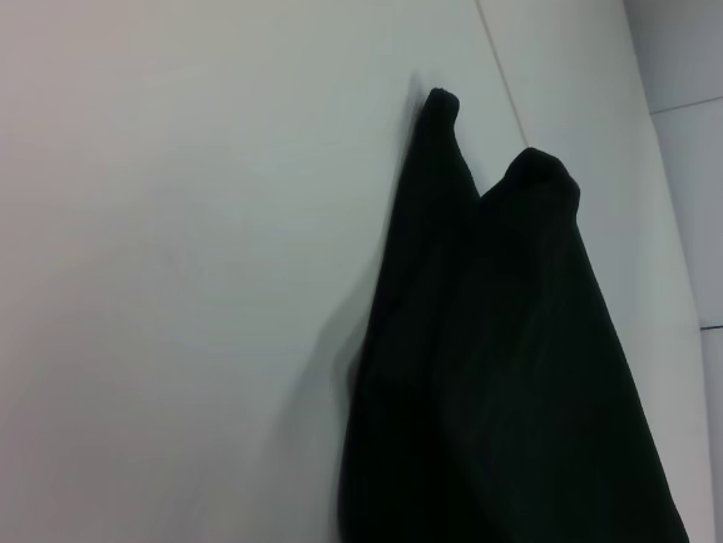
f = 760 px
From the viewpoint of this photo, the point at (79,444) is five inches away.
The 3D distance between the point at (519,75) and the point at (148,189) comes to twelve inches.
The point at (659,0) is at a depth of thirty-six inches.
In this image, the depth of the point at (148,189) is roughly six inches.
